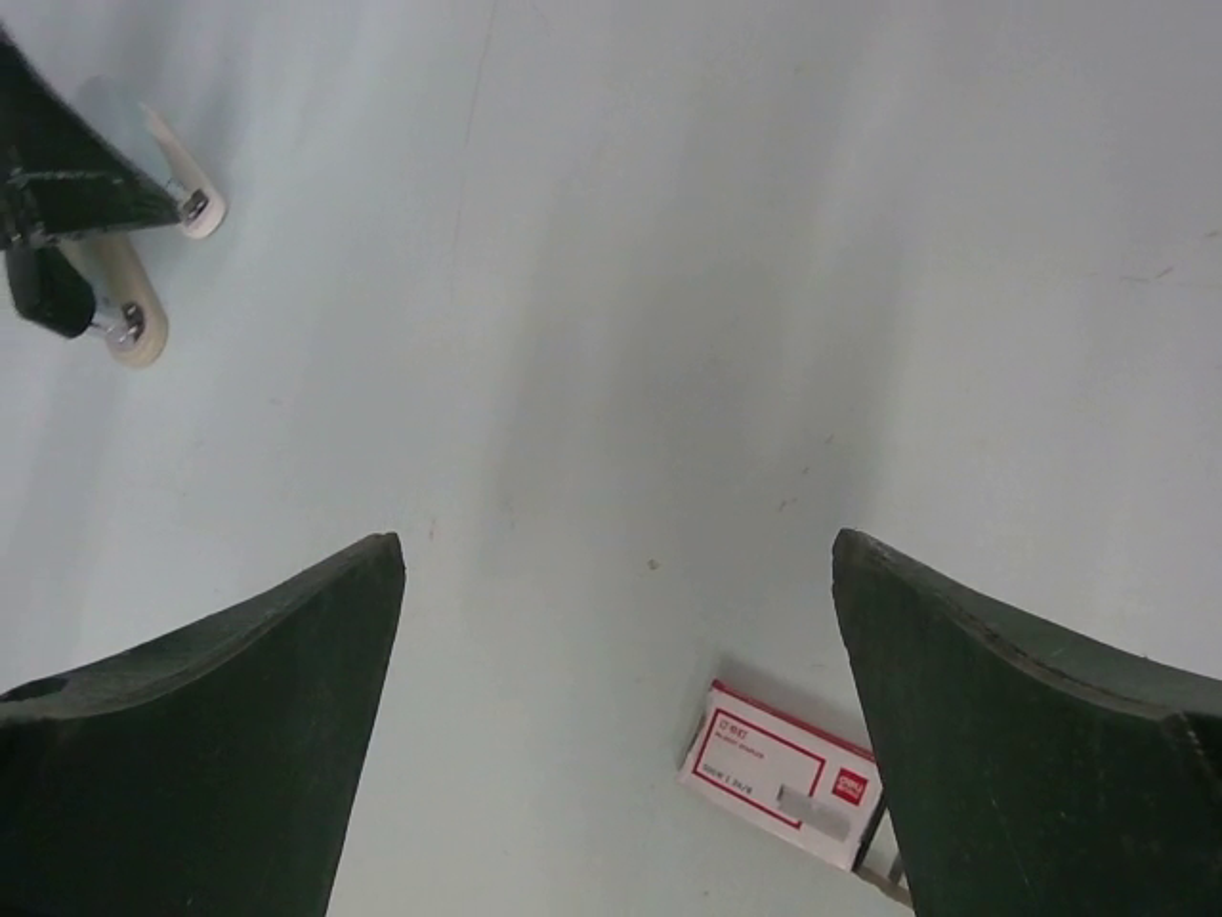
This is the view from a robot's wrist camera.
What is the depth value of the box near (791,778)?
Options: 26.7 cm | 50.4 cm
=> 26.7 cm
What's the box near (791,778)'s width?
Options: 13.7 cm | 24.9 cm | 7.5 cm | 4.1 cm
=> 4.1 cm
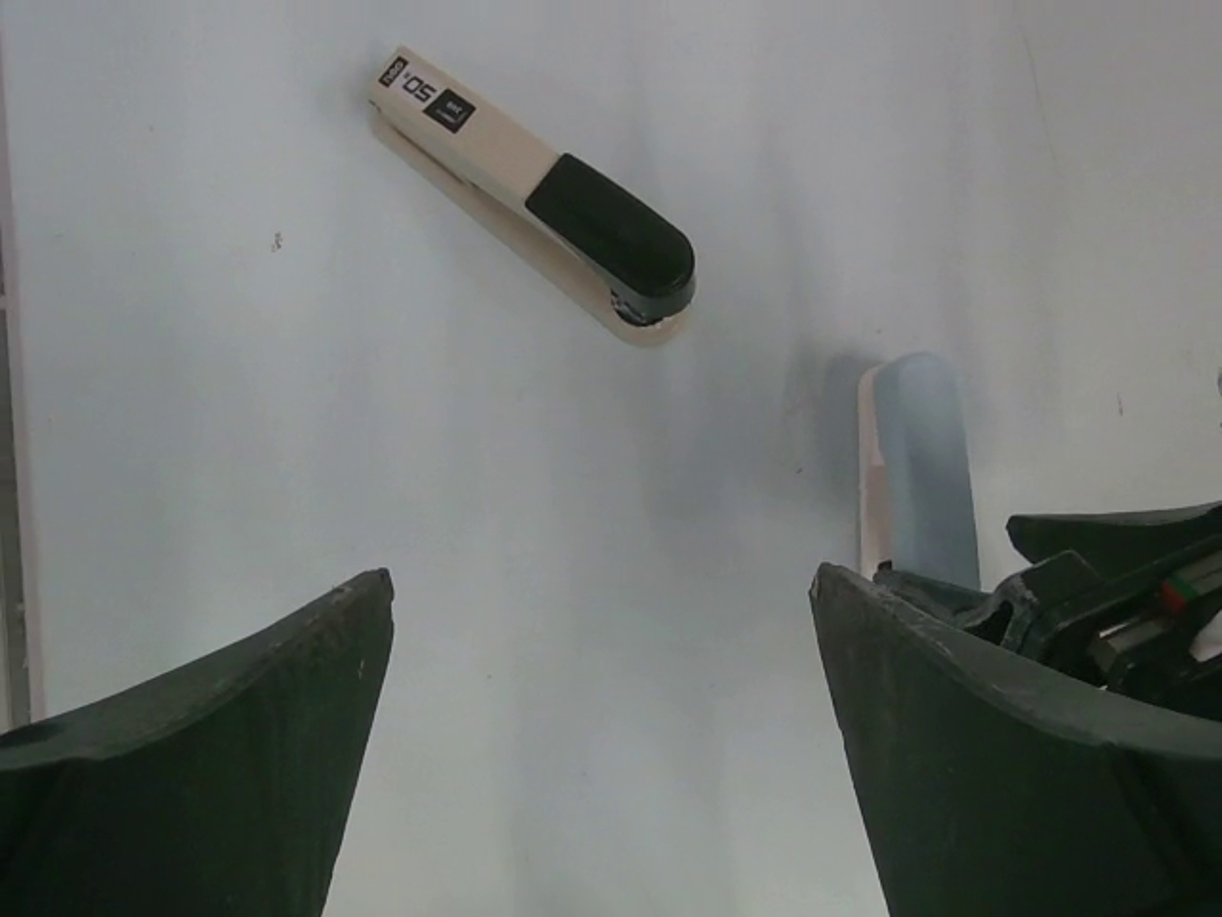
What is the depth value of the stapler near (600,243)?
Options: 48.8 cm | 26.1 cm | 91.0 cm | 14.0 cm
=> 26.1 cm
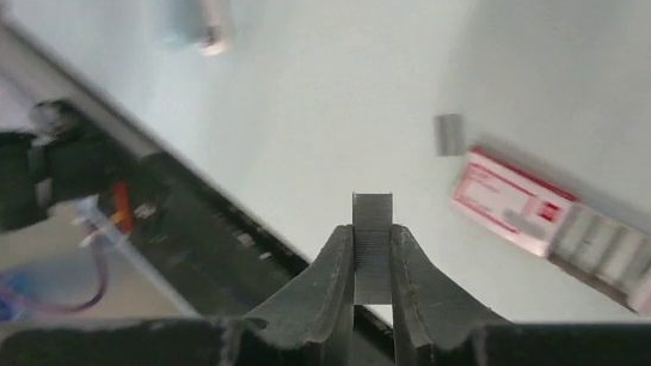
What is the depth value of the red-and-white box near (516,205)?
Options: 13.9 cm | 27.9 cm | 7.0 cm | 55.7 cm
=> 27.9 cm
